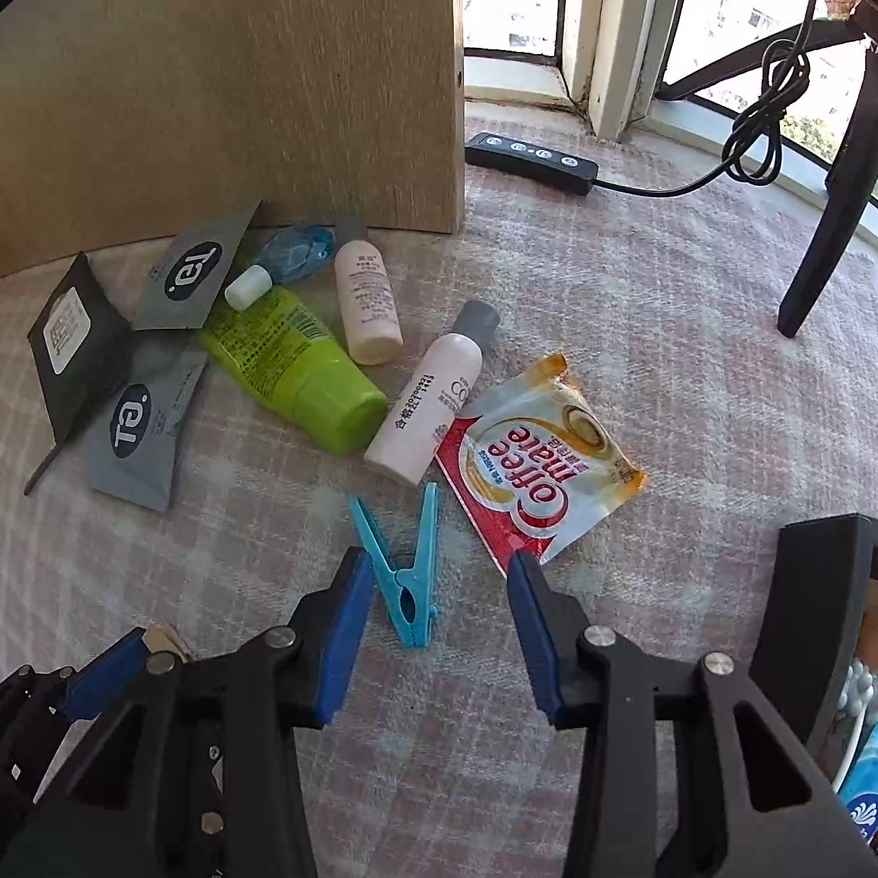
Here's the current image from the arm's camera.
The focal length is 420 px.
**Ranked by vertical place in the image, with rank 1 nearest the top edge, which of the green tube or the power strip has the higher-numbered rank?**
the green tube

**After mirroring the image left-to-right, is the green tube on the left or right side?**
right

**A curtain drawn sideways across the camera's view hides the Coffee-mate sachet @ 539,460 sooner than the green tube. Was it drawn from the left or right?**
right

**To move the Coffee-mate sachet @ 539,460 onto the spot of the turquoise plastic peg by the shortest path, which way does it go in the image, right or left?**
left

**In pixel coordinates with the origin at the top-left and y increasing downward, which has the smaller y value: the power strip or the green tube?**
the power strip

